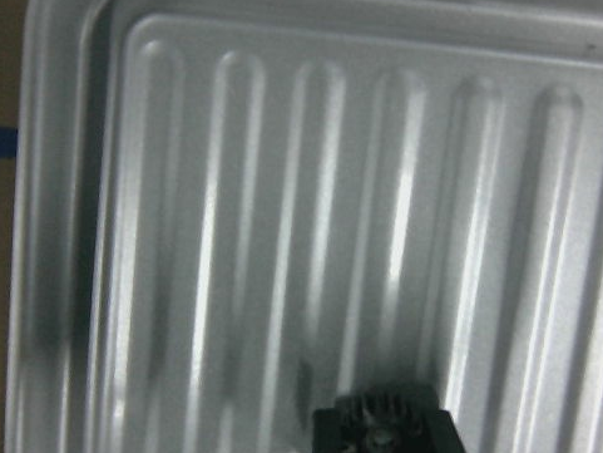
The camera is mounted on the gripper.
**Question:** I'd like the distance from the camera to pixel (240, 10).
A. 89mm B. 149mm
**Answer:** B.

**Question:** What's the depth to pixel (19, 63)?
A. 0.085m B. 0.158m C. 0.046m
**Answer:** B.

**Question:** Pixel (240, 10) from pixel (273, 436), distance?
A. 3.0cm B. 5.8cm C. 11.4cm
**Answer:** C.

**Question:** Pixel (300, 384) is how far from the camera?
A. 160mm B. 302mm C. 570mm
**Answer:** A.

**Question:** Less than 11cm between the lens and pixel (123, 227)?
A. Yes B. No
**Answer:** B.

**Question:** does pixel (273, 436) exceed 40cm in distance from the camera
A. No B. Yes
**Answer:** A.

